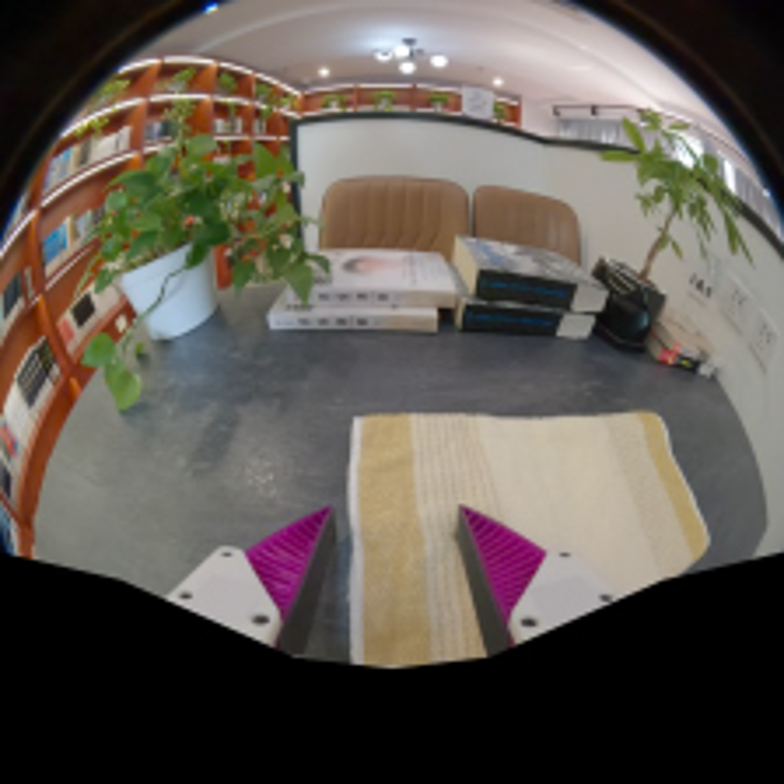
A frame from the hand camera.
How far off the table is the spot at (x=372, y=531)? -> 1.9 cm
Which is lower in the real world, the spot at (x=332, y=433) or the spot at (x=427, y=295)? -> the spot at (x=332, y=433)
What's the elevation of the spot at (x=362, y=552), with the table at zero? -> 1.9 cm
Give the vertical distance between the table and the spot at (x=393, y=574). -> 1.8 cm
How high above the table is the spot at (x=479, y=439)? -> 1.6 cm
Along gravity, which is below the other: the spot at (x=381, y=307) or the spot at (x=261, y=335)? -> the spot at (x=261, y=335)
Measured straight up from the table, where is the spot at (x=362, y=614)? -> 1.9 cm
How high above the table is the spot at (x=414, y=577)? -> 1.8 cm
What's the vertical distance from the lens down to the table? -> 20.8 cm
